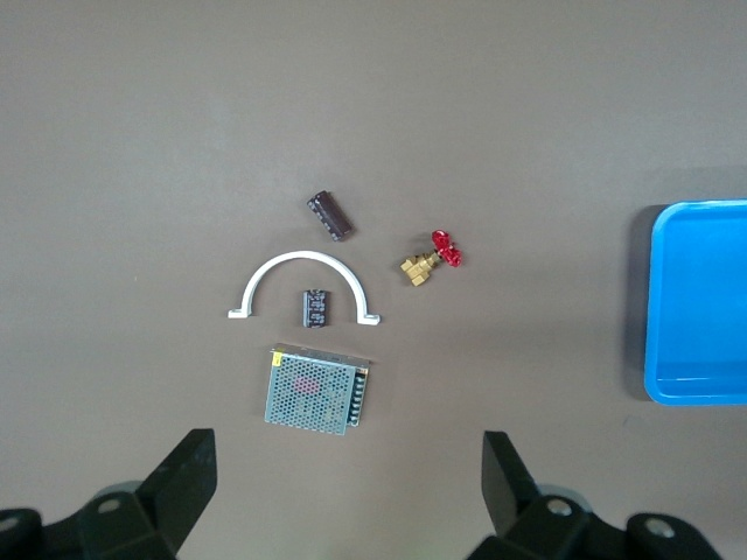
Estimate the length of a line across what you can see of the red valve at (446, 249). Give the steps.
Physical size ≈ 5.0 cm
Opposite edges: (434, 231), (458, 265)
Size in pixels = √((458 − 434)² + (265 − 231)²) = 42 px
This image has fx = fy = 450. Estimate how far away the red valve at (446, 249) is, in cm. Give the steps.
Distance = focal length × physical size / size in pixels = 450 × 5.0 / 42 = 53.6 cm
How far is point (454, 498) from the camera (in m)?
0.65
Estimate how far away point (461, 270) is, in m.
0.60
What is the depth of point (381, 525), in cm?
65.7
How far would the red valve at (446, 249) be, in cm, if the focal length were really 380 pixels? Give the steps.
Distance = focal length × physical size / size in pixels = 380 × 5.0 / 42 = 45.2 cm
